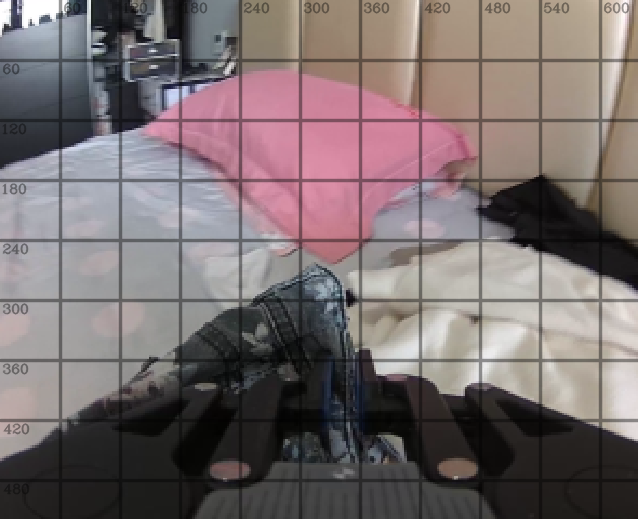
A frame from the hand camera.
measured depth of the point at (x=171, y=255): 53.0 cm
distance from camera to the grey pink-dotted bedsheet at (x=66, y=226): 59.6 cm
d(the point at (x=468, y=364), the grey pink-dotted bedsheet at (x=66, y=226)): 68.0 cm
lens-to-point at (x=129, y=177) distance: 79.9 cm
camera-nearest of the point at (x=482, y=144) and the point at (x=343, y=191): the point at (x=343, y=191)
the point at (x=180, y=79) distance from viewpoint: 141.8 cm
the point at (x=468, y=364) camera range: 19.4 cm
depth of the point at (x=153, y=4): 170.5 cm
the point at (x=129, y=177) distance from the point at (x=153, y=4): 162.2 cm
